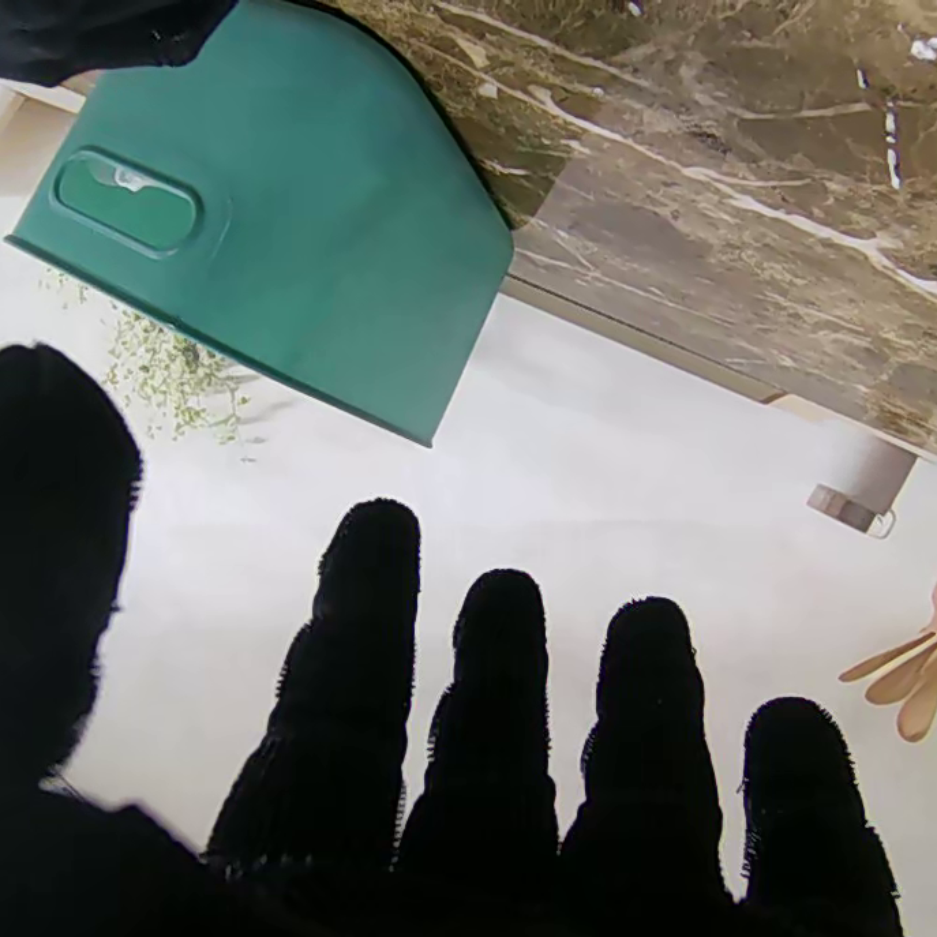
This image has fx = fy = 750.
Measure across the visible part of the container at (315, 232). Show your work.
Physical size: about 24.3 cm
Opposite edges: (93, 85), (496, 295)
Size in the image = sqrt((496 - 93)^2 + (295 - 85)^2) = 454 px
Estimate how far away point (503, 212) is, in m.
0.447
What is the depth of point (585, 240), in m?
0.421
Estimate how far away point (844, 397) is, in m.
0.461
